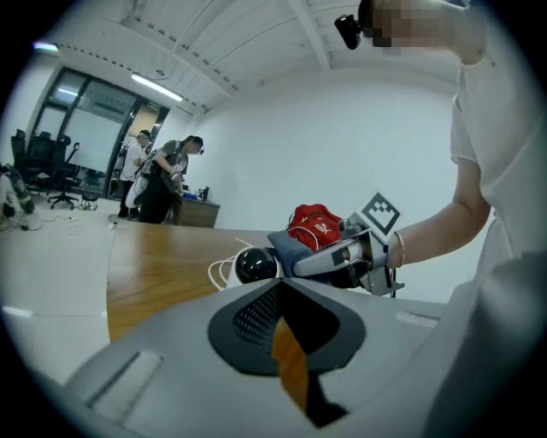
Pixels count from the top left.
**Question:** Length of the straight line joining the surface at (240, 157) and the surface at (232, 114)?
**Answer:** About 1.10 m.

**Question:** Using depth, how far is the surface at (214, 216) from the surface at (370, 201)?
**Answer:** About 1.64 m.

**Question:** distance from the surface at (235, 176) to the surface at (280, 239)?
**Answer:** About 1.48 m.

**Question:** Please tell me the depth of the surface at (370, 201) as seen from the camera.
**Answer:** About 0.17 m.

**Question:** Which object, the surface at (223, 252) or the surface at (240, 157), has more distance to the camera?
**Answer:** The surface at (240, 157).

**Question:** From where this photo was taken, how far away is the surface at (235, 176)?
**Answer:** About 1.49 m.

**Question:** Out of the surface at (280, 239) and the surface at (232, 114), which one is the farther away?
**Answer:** The surface at (232, 114).

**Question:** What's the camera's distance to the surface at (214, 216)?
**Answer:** About 1.53 m.

